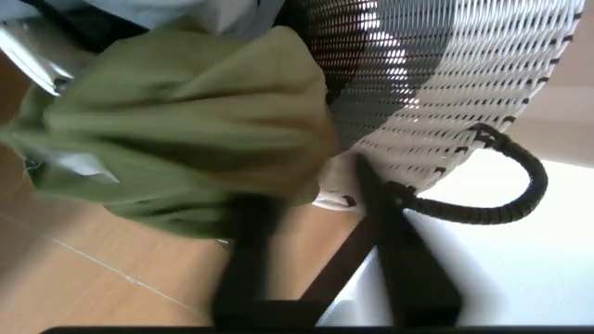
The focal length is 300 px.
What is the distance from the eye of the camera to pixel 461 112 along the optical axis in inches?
14.17

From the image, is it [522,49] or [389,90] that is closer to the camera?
[522,49]

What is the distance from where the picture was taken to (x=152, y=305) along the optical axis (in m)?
0.653

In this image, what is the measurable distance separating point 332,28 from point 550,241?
24.46 inches

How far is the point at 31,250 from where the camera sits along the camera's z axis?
1.697 ft

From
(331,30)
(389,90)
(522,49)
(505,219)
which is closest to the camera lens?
(505,219)

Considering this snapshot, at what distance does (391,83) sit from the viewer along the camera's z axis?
48.7 centimetres

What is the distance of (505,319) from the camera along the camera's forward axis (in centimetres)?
58.5

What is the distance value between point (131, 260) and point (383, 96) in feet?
1.877

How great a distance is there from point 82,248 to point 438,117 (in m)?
0.638

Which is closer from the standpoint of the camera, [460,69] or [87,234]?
[460,69]

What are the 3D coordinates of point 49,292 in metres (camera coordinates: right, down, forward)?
(-0.456, 0.230, 0.549)

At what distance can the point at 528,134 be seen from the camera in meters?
0.702

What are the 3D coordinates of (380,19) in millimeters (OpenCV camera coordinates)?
(150, -263, 534)

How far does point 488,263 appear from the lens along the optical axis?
0.661m

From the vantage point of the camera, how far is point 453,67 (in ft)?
1.417

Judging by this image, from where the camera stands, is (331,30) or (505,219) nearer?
(505,219)

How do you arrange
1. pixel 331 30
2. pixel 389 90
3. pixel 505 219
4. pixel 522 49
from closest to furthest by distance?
pixel 505 219 < pixel 522 49 < pixel 389 90 < pixel 331 30

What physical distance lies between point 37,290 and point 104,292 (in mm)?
106

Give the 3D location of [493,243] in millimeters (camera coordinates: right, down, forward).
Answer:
(445, 171, 680)

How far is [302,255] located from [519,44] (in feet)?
2.138

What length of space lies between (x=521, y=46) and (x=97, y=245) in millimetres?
750

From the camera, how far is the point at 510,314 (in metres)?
0.585
